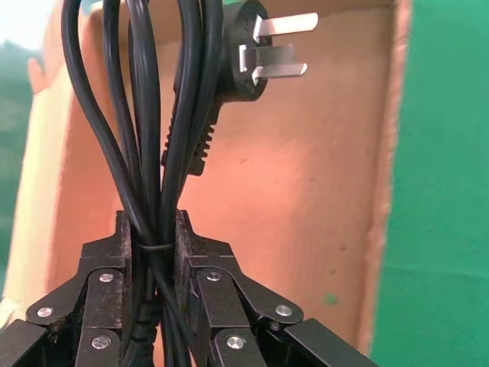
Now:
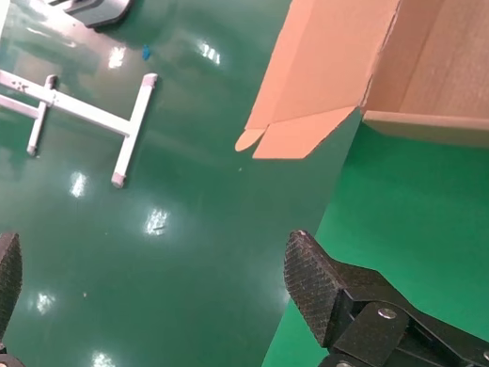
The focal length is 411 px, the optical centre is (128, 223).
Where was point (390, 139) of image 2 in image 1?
hidden
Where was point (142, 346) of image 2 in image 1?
out of view
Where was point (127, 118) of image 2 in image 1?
out of view
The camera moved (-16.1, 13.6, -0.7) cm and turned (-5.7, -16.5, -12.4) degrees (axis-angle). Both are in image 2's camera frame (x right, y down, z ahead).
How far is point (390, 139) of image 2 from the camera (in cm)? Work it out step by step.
In image 1: hidden, so can't triangulate
Depth ≈ 33.7 cm
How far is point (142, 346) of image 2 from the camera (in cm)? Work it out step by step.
In image 1: out of view, so can't triangulate
Depth ≈ 162.8 cm
